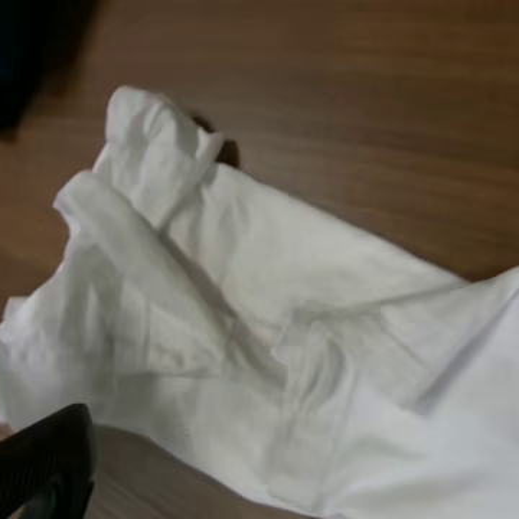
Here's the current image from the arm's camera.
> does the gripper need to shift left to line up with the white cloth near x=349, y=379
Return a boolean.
false
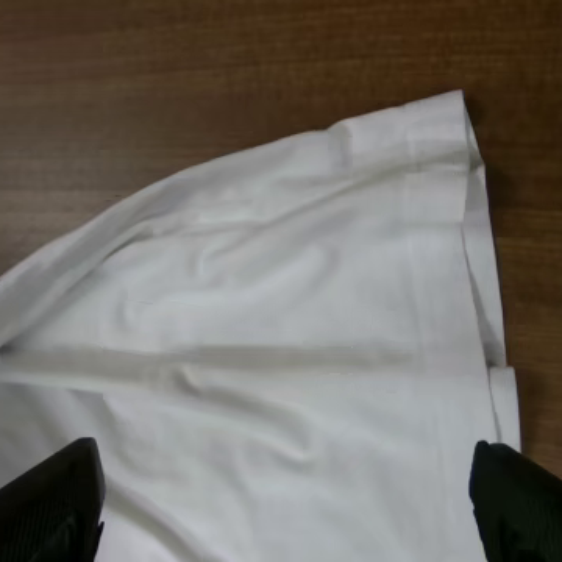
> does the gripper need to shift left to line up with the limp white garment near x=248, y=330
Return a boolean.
true
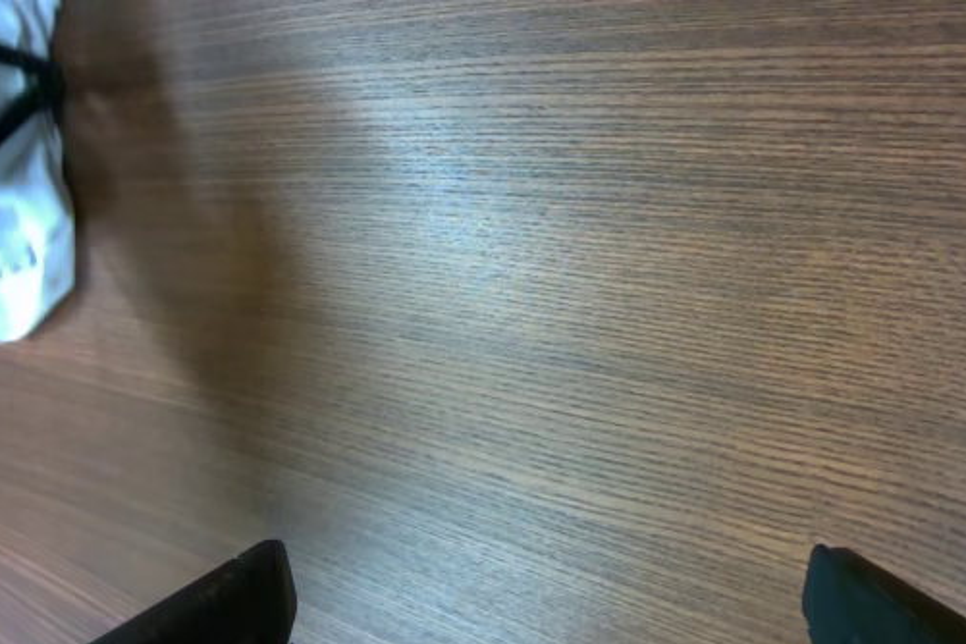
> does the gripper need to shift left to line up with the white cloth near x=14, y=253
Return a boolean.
true
